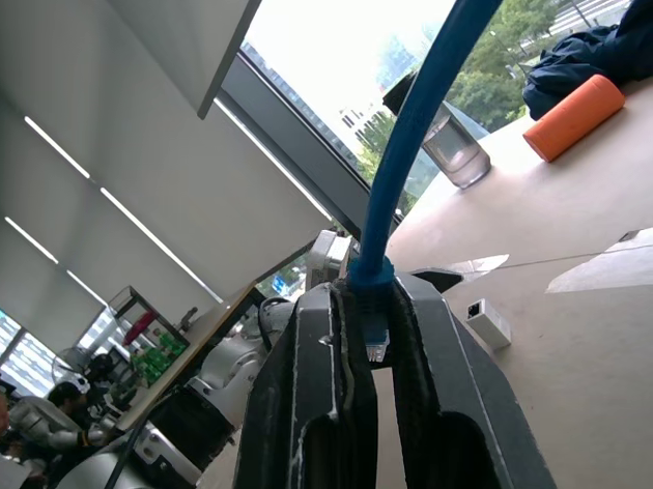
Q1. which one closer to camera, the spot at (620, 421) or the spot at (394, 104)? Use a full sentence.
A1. Out of the spot at (620, 421) and the spot at (394, 104), closest to the camera is the spot at (620, 421).

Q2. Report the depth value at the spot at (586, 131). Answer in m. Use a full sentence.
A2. The spot at (586, 131) is at a depth of 0.502 m.

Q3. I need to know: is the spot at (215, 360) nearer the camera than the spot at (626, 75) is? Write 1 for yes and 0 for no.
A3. 1

